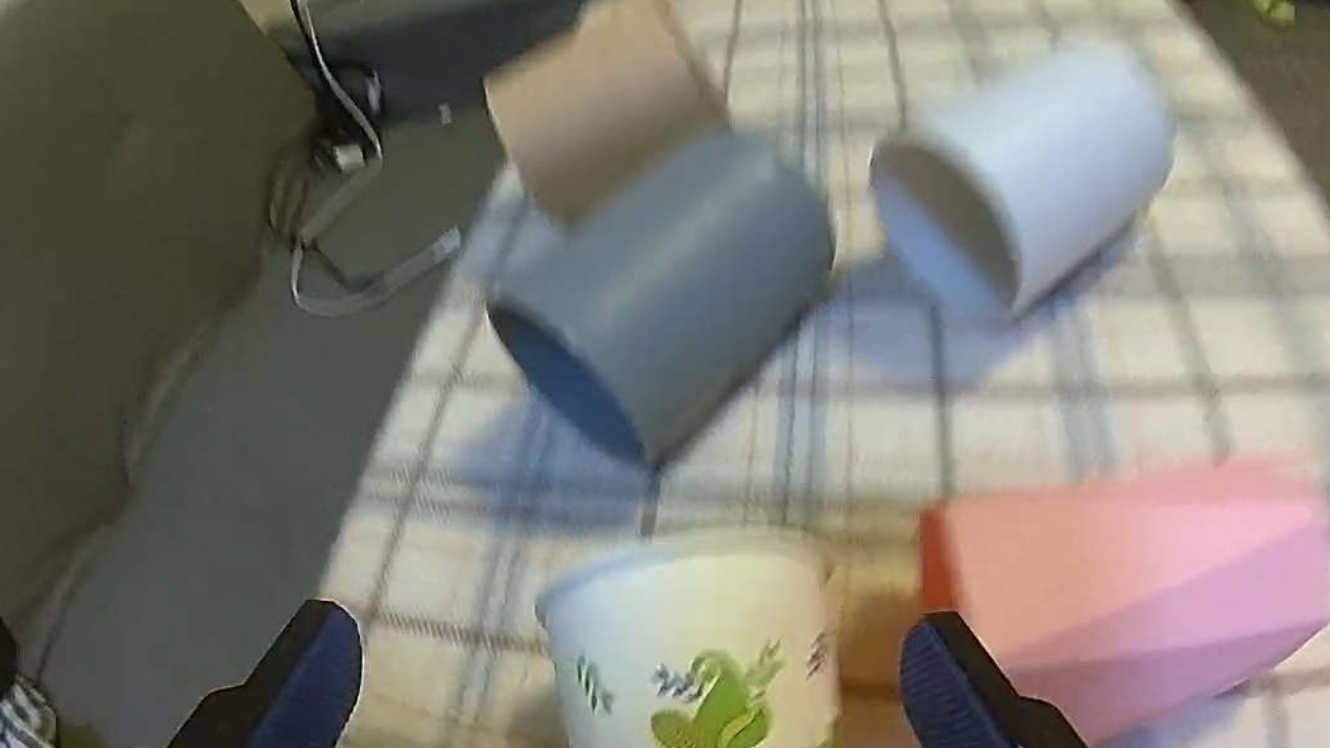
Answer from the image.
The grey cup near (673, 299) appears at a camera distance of 0.22 metres.
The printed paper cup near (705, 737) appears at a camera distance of 0.14 metres.
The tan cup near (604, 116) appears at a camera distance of 0.29 metres.
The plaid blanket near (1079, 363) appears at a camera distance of 0.23 metres.
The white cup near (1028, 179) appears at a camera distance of 0.20 metres.
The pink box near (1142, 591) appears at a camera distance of 0.13 metres.
